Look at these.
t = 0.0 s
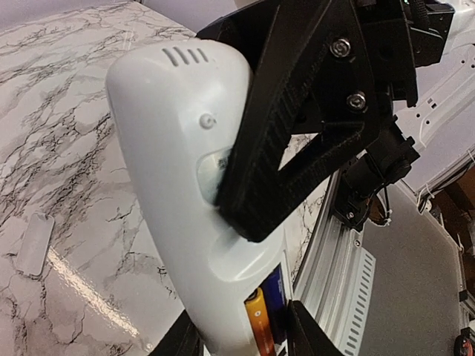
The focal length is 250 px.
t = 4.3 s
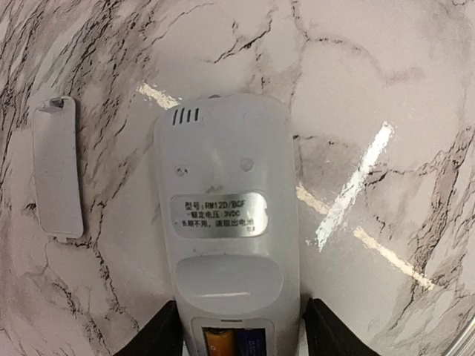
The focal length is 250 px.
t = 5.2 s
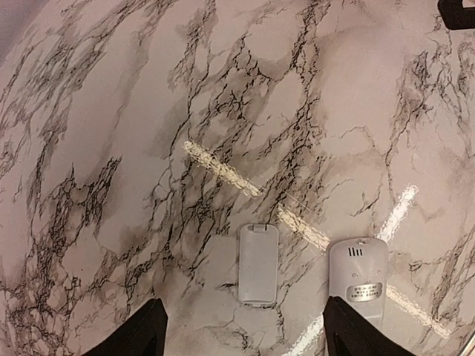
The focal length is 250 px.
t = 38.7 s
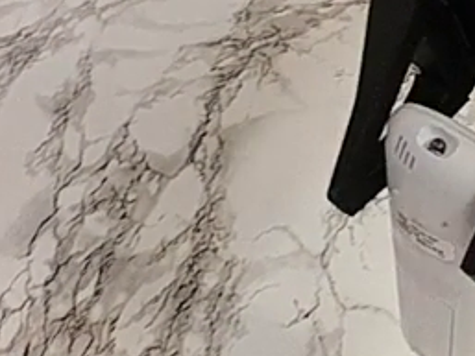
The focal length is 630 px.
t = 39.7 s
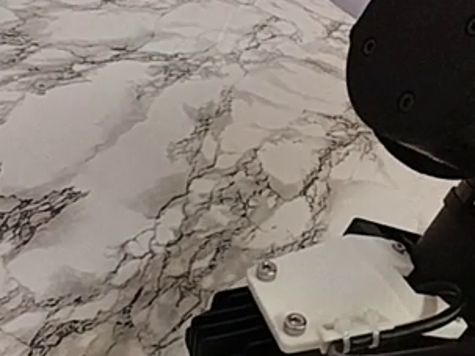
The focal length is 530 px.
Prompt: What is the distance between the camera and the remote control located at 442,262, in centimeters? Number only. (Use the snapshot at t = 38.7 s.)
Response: 18.9

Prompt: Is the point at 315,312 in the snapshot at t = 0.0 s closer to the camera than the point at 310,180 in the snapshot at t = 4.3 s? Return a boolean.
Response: false

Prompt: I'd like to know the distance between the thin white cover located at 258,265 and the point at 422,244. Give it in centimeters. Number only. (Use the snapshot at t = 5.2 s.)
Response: 13.8

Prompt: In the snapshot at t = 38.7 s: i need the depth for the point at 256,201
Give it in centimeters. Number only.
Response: 39.3

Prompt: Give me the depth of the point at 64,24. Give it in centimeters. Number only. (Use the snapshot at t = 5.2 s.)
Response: 22.4

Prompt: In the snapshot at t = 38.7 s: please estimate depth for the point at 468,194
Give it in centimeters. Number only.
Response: 16.6

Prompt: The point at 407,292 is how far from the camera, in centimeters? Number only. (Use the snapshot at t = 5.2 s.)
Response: 16.3

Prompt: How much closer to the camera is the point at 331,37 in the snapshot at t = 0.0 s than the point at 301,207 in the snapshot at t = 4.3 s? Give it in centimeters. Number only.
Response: 2.8

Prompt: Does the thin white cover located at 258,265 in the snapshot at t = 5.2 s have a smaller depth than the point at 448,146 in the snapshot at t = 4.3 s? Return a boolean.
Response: false

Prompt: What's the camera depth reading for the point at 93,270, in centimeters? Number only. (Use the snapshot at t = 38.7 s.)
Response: 34.1

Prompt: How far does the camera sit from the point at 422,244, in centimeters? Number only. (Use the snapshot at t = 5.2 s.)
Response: 16.5

